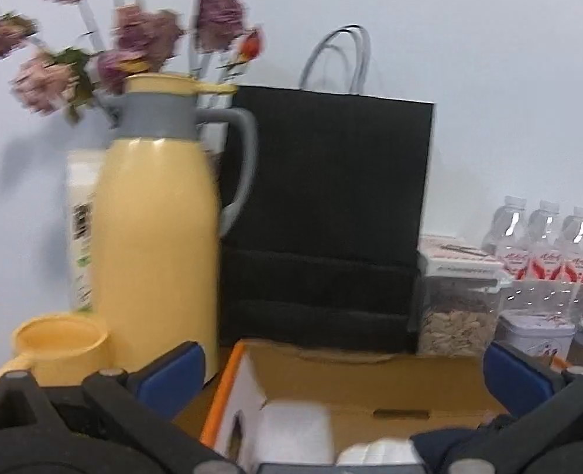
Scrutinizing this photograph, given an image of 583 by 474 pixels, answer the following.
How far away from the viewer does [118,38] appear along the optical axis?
39.7 cm

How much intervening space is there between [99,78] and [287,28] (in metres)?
0.282

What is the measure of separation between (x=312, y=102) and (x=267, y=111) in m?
0.055

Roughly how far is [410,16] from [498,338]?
0.482m

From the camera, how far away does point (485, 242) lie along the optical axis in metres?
0.610

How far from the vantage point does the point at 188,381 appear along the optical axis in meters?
0.126

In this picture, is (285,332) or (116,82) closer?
(116,82)

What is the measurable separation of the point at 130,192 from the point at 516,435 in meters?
0.372

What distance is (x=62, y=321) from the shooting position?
387mm

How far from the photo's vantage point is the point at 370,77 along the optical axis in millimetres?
591

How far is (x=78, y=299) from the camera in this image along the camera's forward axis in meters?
0.481

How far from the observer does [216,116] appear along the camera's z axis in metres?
0.413

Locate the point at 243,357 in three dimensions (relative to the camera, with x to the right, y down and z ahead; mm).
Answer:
(-44, 107, 382)

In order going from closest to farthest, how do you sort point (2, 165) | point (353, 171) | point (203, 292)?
1. point (203, 292)
2. point (353, 171)
3. point (2, 165)

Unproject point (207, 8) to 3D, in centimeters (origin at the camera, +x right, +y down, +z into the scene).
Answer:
(-9.4, -23.7, 41.1)

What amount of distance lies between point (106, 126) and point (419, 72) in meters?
0.480

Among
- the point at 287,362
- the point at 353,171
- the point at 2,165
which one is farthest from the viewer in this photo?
the point at 2,165

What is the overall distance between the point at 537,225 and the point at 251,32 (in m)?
0.491

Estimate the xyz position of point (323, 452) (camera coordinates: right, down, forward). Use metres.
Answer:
(0.016, 0.124, 0.231)

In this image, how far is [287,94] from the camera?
0.509 meters

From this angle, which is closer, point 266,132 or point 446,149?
point 266,132

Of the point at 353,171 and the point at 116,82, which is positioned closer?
the point at 116,82

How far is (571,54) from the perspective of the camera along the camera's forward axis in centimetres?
55.5
